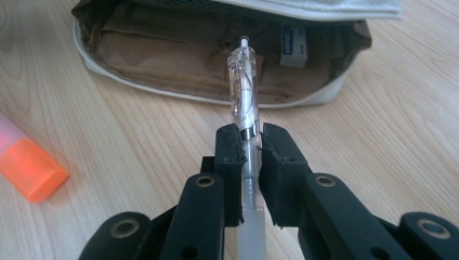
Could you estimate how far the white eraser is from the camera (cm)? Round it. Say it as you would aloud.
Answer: eighteen centimetres
